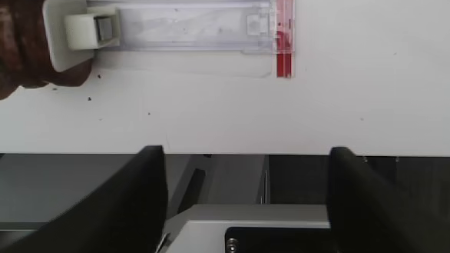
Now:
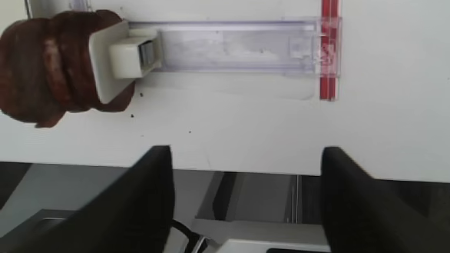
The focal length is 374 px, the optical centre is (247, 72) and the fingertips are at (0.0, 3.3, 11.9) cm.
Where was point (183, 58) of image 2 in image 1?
[142, 36]
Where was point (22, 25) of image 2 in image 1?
out of view
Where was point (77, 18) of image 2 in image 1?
out of view
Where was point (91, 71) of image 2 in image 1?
[45, 37]
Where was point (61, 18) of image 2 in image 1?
out of view
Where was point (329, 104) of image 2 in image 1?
[286, 82]
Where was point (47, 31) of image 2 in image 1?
[1, 0]
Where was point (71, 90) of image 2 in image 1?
[23, 59]
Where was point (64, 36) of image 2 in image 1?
[19, 5]
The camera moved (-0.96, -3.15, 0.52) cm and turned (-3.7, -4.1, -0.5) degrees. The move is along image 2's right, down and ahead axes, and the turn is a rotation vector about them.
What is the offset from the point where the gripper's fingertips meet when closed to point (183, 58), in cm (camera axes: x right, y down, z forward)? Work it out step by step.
Same point in image 1: (142, 36)
Lens distortion: small
Corrected for the turn = (142, 36) rotated by (3.7, 4.1, 0.5) degrees = (170, 11)
Disparity in y = 11 - 58 = -47 px
Pixels from centre = 11 - 72 = -61 px
Depth = (focal length * move down - pixels from centre * move ahead) / disparity = (374 * (-3.15) - (-61) * 0.52) / (-47) = (-1178.1 - (-31.72)) / (-47) = -1146.38 / (-47) = 24.4 cm
Right of the camera = (x - centre x) * depth / focal length = (183 - 247) * 24.4 / 374 = -4.2 cm
Down from the camera = (y - centre y) * depth / focal length = (58 - 72) * 24.4 / 374 = -0.9 cm
Offset = (right, down, depth) - fingertips = (-4.2, -0.9, 24.4) - (0.0, 3.3, 11.9) = (-4.2, -4.2, 12.5) cm
Between the fingers? no
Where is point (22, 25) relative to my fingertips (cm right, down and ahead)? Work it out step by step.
Same point in image 1: out of view, so can't triangulate
Depth by eye ~ 19.6 cm
Right of the camera = (x - centre x) * depth / focal length = (22 - 247) * 19.6 / 374 = -11.8 cm
Down from the camera = (y - centre y) * depth / focal length = (25 - 72) * 19.6 / 374 = -2.5 cm
Offset = (right, down, depth) - fingertips = (-11.8, -2.5, 19.6) - (0.0, 3.3, 11.9) = (-11.8, -5.8, 7.7) cm
Between the fingers? no
